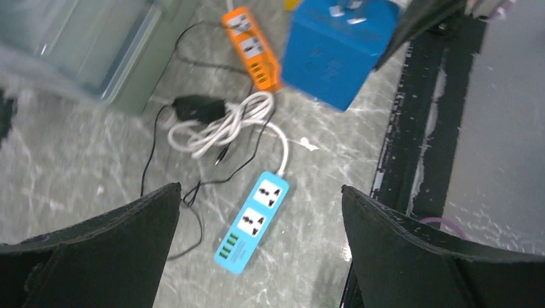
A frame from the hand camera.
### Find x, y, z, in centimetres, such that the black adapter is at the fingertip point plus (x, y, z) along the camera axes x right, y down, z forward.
(-10.0, -8.8, 26.8)

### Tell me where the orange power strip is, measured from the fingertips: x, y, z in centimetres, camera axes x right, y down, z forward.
(-2.1, -18.9, 32.2)

